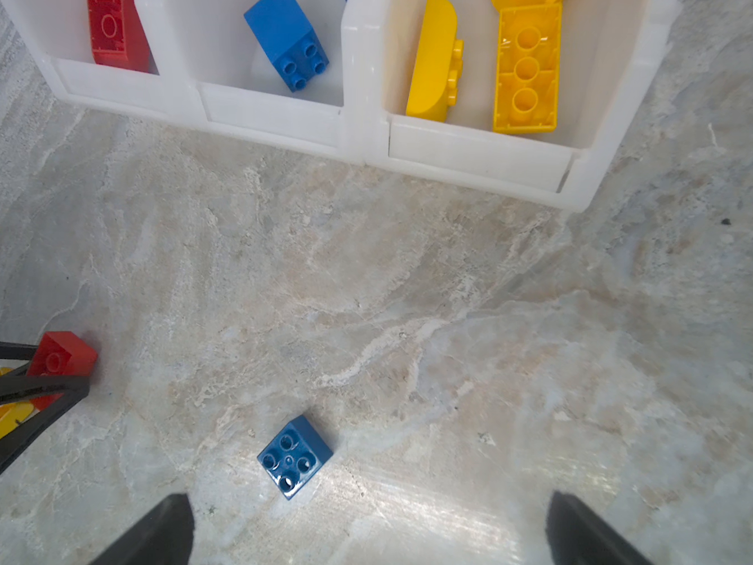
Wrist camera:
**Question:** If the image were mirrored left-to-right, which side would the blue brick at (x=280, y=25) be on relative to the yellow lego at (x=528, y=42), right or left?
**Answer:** Right.

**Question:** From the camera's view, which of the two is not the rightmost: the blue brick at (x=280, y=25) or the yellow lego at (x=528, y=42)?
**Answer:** The blue brick.

